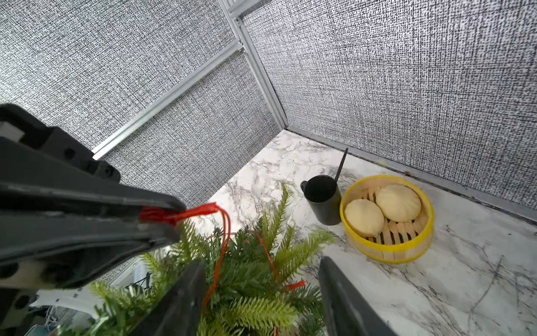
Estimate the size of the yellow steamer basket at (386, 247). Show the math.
True size ≈ 17.4 cm
Edge pixels: (384, 262), (388, 175)
Size in the image = √((388 - 384)² + (262 - 175)²) = 87 px
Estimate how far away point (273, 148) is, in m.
0.85
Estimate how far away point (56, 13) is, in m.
0.50
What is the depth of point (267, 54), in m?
0.70
